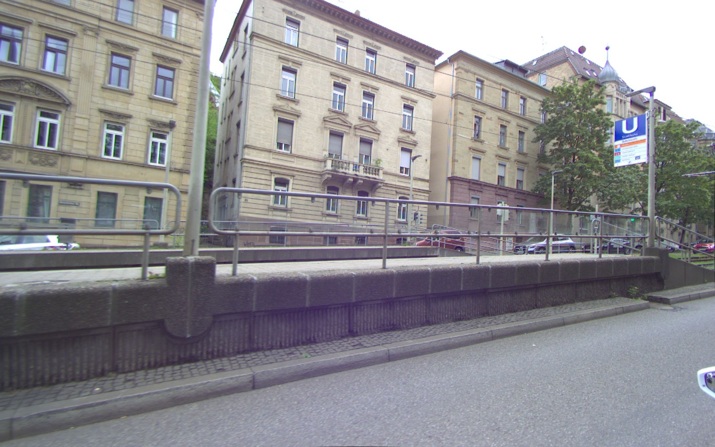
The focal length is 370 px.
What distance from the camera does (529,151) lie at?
119ft

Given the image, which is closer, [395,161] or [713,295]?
[713,295]

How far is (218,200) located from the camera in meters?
28.2

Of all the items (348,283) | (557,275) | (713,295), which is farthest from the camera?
(713,295)

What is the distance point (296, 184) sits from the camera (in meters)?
23.8

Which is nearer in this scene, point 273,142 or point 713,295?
point 713,295

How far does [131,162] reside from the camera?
63.0ft

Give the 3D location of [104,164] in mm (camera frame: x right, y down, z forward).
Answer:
(-12996, -3002, 18630)

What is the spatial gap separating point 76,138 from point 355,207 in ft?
52.7

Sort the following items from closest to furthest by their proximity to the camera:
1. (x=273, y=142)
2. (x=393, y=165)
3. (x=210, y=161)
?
(x=273, y=142) < (x=393, y=165) < (x=210, y=161)

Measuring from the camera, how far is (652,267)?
27.6 ft

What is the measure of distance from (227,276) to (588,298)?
6.69 metres

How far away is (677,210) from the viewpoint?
40577mm

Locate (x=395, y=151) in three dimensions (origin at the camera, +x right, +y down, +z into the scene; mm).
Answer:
(2693, -5474, 27888)

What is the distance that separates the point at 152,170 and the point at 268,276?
62.8 feet

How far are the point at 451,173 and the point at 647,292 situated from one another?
2360 centimetres

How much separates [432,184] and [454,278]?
93.5 feet

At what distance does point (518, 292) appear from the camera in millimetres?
6044

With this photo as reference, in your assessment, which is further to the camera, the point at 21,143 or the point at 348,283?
the point at 21,143

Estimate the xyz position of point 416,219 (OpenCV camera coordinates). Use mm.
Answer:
(4101, -494, 26454)

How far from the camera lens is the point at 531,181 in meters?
36.3

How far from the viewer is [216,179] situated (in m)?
29.8

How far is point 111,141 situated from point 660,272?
23116mm
